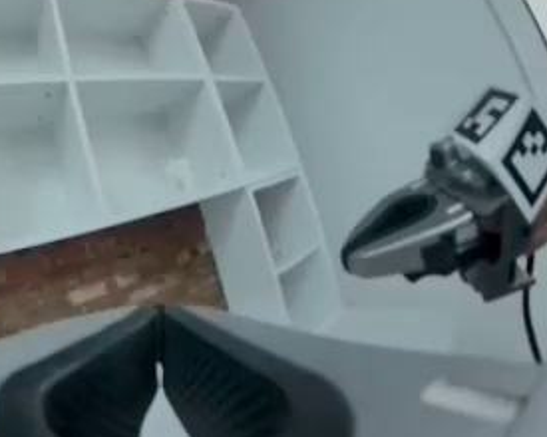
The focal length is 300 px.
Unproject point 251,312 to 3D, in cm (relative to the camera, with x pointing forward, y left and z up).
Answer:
(95.1, 5.7, -29.0)

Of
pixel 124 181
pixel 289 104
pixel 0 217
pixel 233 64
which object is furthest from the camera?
pixel 289 104

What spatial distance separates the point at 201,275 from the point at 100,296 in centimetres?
37.3

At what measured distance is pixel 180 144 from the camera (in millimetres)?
910

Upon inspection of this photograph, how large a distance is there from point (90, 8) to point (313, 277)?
112.7 centimetres

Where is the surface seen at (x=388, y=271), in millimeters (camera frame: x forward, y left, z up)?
(243, -87, -40)

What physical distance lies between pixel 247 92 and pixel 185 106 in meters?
0.271

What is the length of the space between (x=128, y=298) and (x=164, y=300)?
12.5 cm

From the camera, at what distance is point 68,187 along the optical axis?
598mm

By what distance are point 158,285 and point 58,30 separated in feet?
2.583

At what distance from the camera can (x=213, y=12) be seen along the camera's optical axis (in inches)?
35.85

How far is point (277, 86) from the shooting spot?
1.306 metres

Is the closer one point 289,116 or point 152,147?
point 152,147

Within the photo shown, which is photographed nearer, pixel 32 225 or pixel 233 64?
pixel 32 225

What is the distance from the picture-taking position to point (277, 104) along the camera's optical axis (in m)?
1.014

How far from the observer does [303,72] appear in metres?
1.228

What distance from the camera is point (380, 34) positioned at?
103.1cm

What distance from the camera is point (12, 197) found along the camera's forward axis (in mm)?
529

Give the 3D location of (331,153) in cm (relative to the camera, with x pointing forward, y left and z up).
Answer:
(128.0, -24.1, 25.6)

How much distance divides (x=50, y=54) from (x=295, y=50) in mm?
999

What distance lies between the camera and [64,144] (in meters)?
0.555

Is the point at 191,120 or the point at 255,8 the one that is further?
the point at 255,8

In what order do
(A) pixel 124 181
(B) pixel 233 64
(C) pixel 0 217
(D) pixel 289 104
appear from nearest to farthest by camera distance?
(C) pixel 0 217 → (A) pixel 124 181 → (B) pixel 233 64 → (D) pixel 289 104
